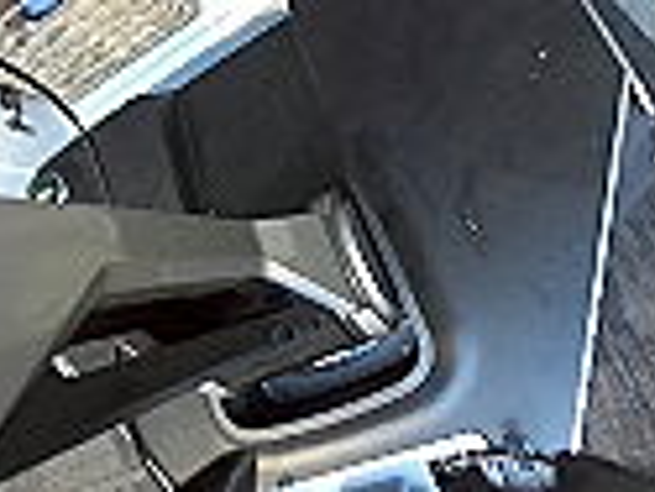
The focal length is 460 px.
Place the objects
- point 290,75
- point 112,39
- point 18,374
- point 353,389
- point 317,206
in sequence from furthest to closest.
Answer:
1. point 112,39
2. point 290,75
3. point 353,389
4. point 317,206
5. point 18,374

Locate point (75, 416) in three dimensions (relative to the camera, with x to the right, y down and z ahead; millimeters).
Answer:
(-73, 49, 132)

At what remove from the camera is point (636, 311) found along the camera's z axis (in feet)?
2.018

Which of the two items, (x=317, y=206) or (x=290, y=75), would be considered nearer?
(x=317, y=206)

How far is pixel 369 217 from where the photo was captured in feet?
1.254

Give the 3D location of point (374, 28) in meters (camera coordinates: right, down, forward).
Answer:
(0.046, -0.211, 0.445)

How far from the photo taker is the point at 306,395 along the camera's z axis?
0.461 metres

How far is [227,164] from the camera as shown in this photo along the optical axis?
0.527m

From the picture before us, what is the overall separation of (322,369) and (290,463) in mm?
90

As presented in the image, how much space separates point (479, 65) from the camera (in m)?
0.403

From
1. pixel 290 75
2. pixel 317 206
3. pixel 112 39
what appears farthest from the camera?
pixel 112 39

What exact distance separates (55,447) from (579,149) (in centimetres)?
39.1

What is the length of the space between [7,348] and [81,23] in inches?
26.93

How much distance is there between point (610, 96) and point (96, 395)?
405 millimetres

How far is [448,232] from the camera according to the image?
0.395 metres

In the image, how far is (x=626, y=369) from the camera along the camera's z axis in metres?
0.613

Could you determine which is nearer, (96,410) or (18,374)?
(18,374)

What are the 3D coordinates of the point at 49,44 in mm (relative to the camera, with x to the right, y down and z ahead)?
(-400, -291, 658)

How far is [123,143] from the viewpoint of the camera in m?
0.551

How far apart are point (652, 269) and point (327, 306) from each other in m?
0.538

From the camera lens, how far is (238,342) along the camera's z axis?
8.64 inches

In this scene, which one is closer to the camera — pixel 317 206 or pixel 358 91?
pixel 317 206

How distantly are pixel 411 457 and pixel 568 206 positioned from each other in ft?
0.801
